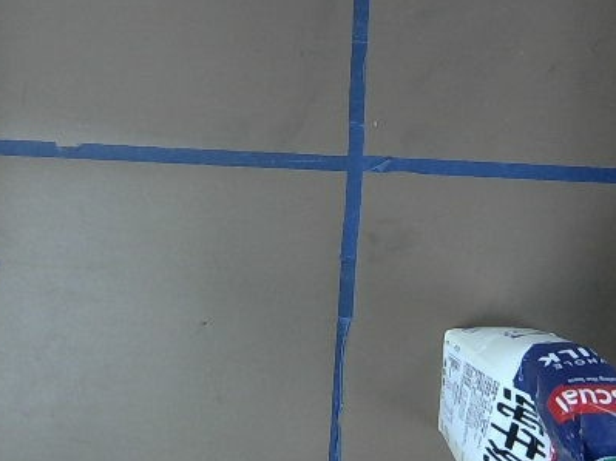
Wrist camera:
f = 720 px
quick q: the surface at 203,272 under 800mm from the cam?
Yes.
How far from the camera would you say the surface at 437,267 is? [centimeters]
Approx. 47.1cm.
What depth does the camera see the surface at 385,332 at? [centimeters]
Approx. 47.6cm.
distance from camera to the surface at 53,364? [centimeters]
Approx. 47.7cm.
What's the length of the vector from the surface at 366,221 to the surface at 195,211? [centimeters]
Approx. 11.1cm.
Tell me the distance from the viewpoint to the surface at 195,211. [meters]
Approx. 0.467m.
